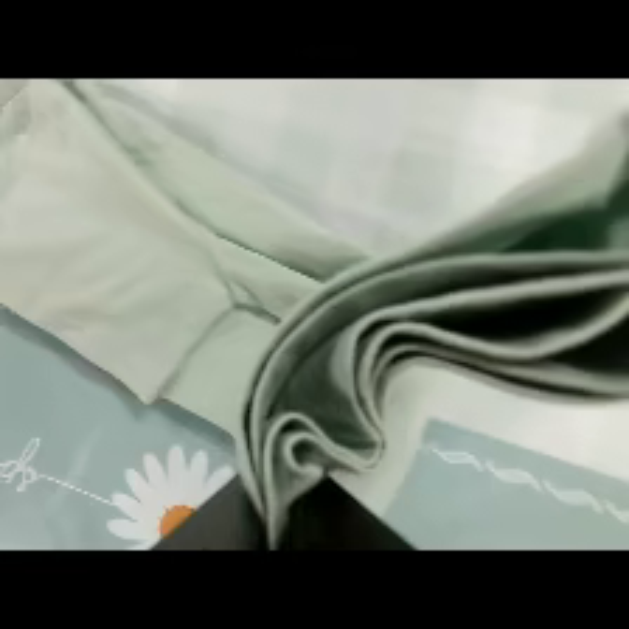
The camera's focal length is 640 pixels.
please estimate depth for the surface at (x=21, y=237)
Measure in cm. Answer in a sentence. Measured from the camera, the surface at (x=21, y=237) is 47 cm away.
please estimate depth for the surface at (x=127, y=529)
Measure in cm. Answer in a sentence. Measured from the camera, the surface at (x=127, y=529) is 47 cm away.
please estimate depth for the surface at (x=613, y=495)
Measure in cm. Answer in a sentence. Measured from the camera, the surface at (x=613, y=495) is 38 cm away.
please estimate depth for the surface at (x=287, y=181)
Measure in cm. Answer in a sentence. Measured from the camera, the surface at (x=287, y=181) is 43 cm away.
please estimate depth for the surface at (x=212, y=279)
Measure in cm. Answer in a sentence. Measured from the camera, the surface at (x=212, y=279) is 43 cm away.
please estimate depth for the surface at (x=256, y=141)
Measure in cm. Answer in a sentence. Measured from the camera, the surface at (x=256, y=141) is 44 cm away.
